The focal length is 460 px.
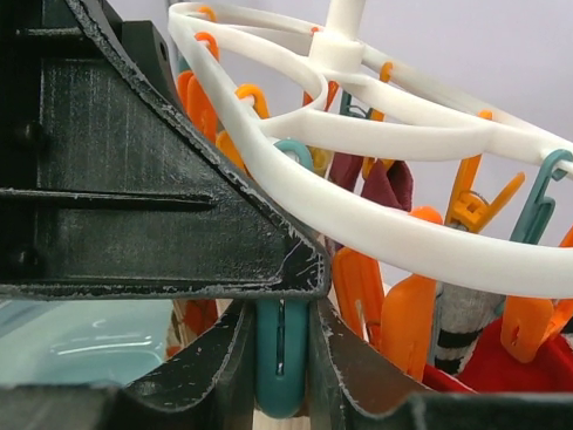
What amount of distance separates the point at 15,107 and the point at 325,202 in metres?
0.08

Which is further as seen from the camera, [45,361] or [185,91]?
[45,361]

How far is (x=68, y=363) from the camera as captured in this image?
0.58 m

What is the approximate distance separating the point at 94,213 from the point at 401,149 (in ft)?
0.32

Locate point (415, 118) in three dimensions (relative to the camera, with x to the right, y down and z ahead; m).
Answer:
(0.055, -0.041, 0.196)

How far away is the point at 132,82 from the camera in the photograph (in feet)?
0.37

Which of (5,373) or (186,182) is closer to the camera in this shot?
(186,182)

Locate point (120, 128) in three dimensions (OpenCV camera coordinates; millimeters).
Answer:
(-41, -21, 114)

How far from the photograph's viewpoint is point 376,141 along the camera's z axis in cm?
15.5

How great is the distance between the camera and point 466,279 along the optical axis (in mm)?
99

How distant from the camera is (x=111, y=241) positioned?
11.2cm

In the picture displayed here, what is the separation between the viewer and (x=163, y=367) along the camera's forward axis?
0.08m

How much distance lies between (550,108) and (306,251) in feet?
1.42

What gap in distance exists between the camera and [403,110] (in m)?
0.20

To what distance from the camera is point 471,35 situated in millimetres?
478

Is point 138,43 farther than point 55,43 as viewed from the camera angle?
Yes

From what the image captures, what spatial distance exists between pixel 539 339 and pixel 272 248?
0.11 meters

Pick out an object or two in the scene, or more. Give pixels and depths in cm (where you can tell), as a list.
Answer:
- hanger [449,246]
- teal plastic clip peg [280,381]: 11.7 cm
